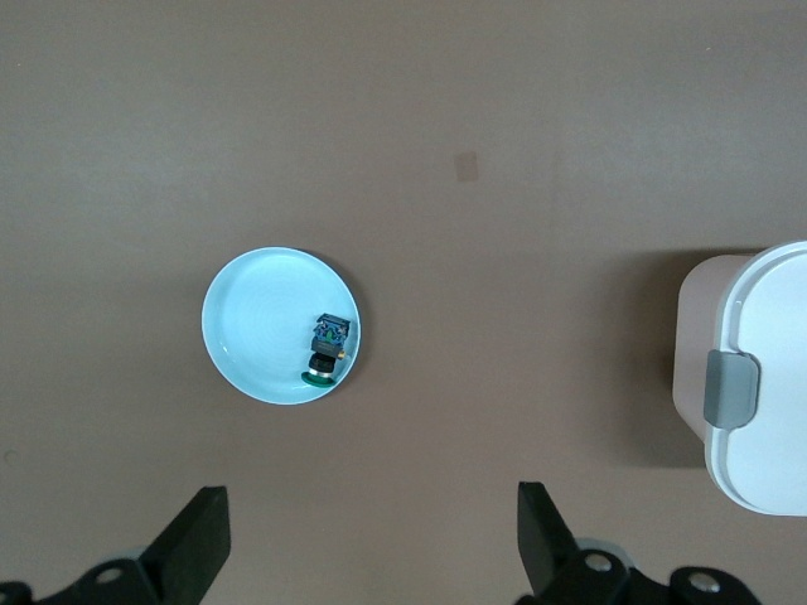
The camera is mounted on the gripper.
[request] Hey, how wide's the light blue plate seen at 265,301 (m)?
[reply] Something like 0.184 meters.
